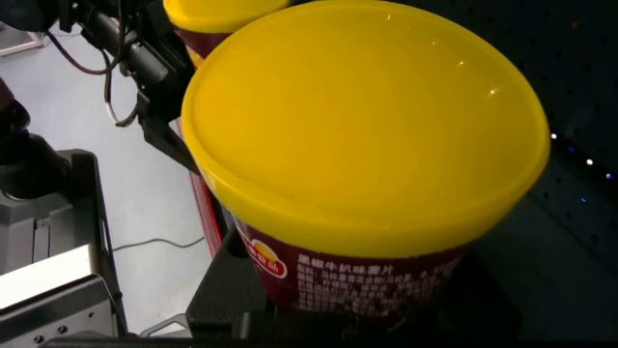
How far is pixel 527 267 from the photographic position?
0.959 ft

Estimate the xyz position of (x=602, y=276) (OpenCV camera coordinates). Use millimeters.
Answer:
(259, 90, 273)

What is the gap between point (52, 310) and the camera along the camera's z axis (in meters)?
0.409

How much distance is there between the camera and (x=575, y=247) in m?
0.289

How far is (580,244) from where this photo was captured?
0.288 meters

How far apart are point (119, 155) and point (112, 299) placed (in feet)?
4.904

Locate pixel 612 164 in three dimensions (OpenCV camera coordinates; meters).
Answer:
(0.249, -0.007, 0.254)

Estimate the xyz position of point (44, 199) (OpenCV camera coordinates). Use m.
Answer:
(-0.403, 0.040, 0.488)

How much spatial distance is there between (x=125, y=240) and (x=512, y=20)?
1.562 m

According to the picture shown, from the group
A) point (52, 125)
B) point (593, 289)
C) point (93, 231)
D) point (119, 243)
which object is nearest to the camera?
point (593, 289)

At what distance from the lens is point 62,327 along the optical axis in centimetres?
40.4

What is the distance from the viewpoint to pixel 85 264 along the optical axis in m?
0.431

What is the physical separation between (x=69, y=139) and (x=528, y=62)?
7.255 ft

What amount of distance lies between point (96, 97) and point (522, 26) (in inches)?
91.69

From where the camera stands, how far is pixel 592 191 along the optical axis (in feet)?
0.885

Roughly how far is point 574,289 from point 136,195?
1640mm

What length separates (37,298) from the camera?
40.7 centimetres

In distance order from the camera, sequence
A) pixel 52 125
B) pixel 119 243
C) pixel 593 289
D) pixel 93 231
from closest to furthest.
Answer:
pixel 593 289 < pixel 93 231 < pixel 119 243 < pixel 52 125

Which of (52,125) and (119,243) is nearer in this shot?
(119,243)

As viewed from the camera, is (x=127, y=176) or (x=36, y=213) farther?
(x=127, y=176)

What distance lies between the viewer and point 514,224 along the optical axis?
0.314 meters

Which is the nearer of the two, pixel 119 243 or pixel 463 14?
pixel 463 14

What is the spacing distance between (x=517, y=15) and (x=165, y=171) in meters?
1.578
